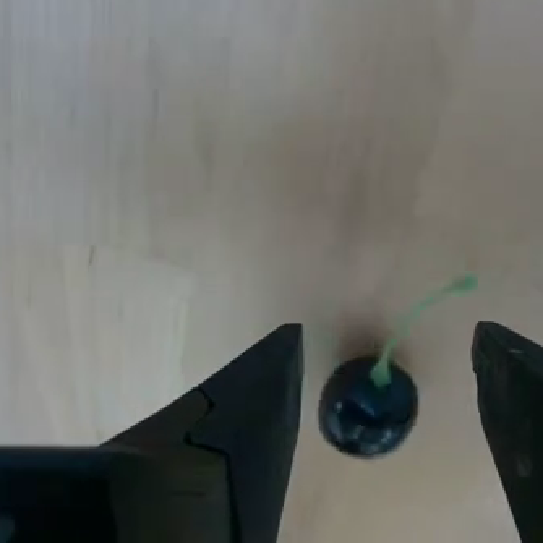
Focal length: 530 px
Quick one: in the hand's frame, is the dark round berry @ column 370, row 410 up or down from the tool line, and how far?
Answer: Down by 2.3 cm.
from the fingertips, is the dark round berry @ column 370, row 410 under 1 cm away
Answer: No.
